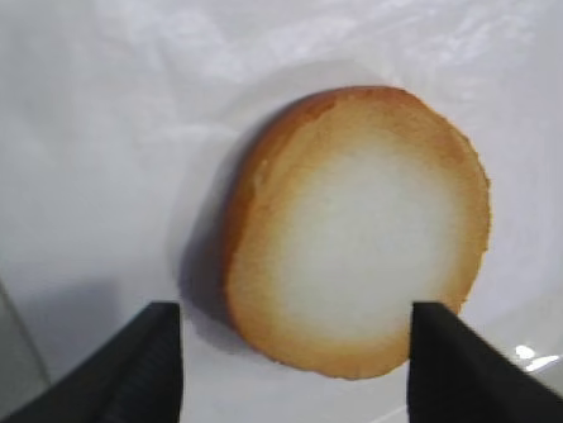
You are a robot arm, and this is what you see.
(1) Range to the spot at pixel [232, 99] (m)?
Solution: 0.18 m
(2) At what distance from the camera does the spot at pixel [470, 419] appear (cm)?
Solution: 9 cm
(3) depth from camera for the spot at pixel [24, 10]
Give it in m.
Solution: 0.15 m
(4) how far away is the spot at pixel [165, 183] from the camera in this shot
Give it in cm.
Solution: 18 cm
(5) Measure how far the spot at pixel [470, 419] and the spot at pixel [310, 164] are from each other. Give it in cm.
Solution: 10 cm
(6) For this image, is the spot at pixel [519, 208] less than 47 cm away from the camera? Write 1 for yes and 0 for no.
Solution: 1
